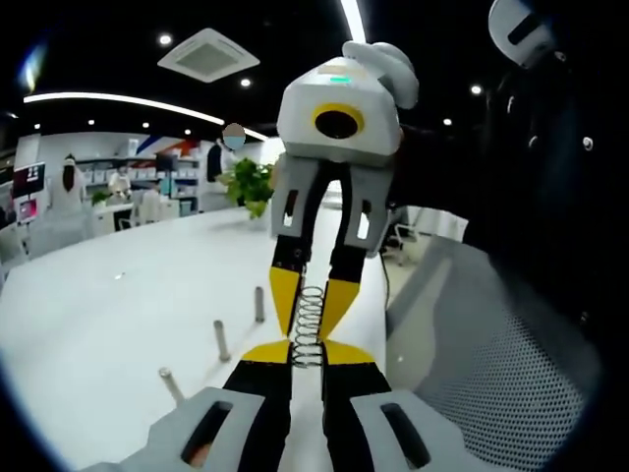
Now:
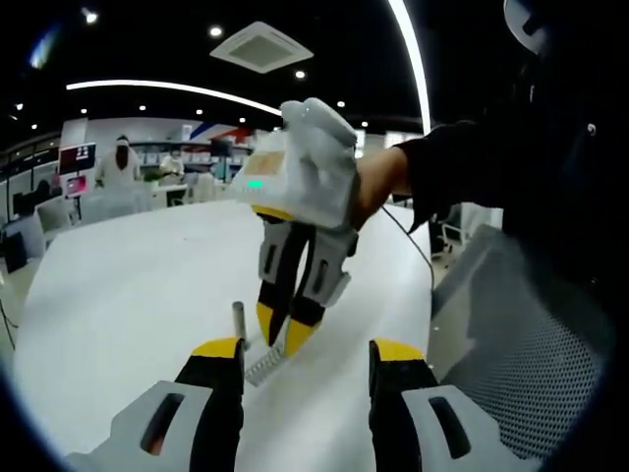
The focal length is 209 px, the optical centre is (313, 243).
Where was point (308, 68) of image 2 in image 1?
[253, 76]
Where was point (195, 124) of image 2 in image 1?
[141, 138]
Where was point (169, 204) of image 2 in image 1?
[116, 225]
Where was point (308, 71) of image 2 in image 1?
[253, 79]
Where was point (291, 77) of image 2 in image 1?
[236, 85]
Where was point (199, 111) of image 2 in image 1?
[145, 124]
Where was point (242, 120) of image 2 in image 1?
[187, 132]
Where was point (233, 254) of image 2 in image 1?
[171, 285]
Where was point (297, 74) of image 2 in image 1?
[242, 82]
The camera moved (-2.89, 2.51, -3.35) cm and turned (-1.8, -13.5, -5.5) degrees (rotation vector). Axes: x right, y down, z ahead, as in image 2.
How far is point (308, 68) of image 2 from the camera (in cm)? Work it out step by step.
In image 1: (253, 76)
Lens distortion: too large to triangulate
Estimated depth: about 248.8 cm
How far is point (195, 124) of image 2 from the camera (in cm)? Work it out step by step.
In image 1: (141, 138)
Lens distortion: too large to triangulate
Estimated depth: about 343.1 cm
